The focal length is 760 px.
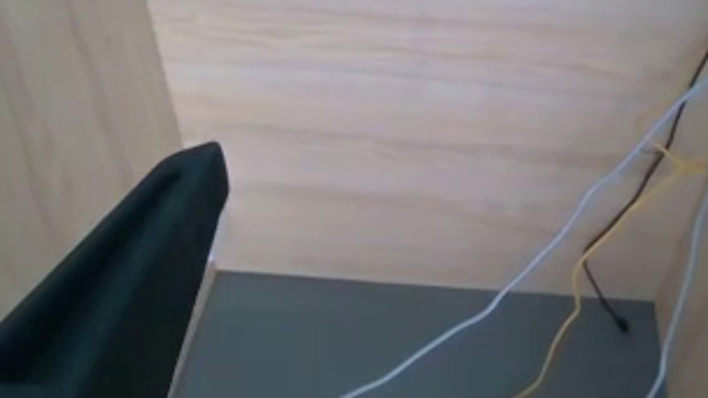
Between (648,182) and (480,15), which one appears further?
(648,182)

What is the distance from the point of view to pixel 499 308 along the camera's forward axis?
50.00 inches

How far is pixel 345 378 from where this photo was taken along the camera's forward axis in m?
1.221

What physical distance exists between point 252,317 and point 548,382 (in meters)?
0.481

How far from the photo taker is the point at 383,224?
1.234 m

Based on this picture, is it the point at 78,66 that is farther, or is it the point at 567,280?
the point at 567,280

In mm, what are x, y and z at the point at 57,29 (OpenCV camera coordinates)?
(-280, -163, 811)

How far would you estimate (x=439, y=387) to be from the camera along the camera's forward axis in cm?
119.9

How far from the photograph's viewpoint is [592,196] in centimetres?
112.1

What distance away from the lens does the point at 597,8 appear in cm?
90.8

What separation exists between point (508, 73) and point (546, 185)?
0.208 metres

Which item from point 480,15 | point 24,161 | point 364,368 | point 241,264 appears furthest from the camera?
point 241,264

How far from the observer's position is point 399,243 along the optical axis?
1.262 metres

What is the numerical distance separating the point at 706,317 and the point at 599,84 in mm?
353

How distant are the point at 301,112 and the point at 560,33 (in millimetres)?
366

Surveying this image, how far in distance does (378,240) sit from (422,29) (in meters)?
0.406

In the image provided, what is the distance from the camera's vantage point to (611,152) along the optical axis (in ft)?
3.479

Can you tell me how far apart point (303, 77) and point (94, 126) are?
275 mm

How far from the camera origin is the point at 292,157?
1.159 meters

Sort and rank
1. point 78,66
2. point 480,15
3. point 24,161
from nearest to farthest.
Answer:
point 24,161, point 78,66, point 480,15

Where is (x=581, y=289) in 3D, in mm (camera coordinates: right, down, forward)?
(379, 153, 1271)

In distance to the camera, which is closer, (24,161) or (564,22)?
(24,161)

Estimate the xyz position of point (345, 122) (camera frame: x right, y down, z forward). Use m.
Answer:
(-0.007, -0.104, 1.095)
